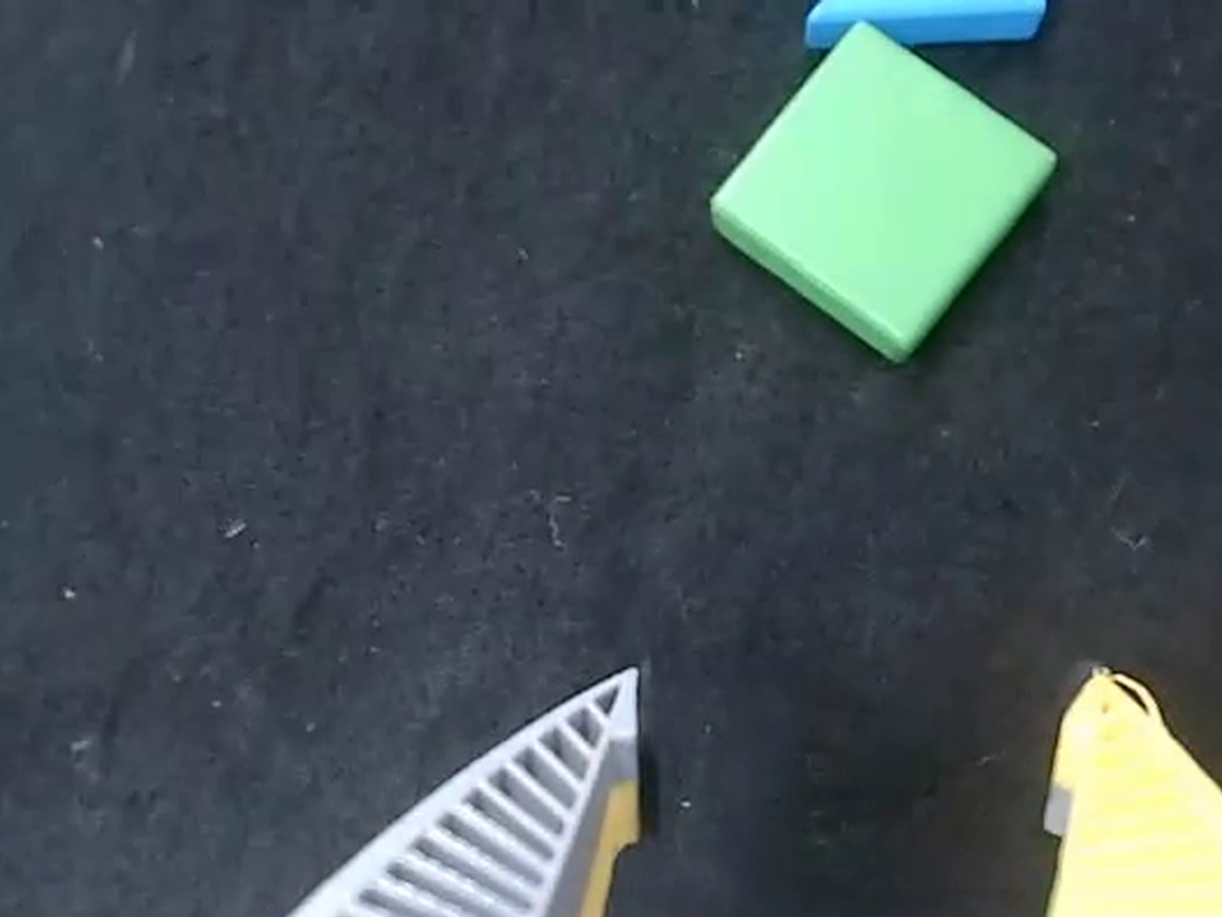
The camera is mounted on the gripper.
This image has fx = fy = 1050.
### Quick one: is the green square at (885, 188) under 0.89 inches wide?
No.

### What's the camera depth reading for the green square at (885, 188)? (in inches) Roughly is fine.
6 inches.

